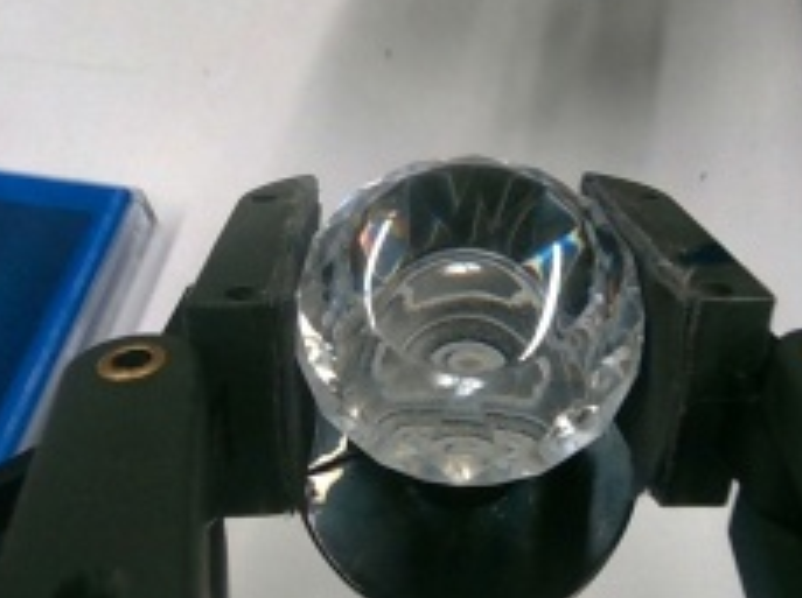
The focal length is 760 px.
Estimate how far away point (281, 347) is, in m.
0.081
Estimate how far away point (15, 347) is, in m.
0.181
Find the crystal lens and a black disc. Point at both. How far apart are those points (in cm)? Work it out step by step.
Crystal lens: at (467, 323), depth ≈ 9.8 cm
Black disc: at (471, 543), depth ≈ 10.3 cm
Difference across the image ≈ 3.0 cm
Depth difference = 10.3 − 9.8 = 0.5 cm
Distance = √(difference across the image² + depth difference²) = √(3.0² + 0.5²) = 3.0 cm
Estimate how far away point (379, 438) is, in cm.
8.7
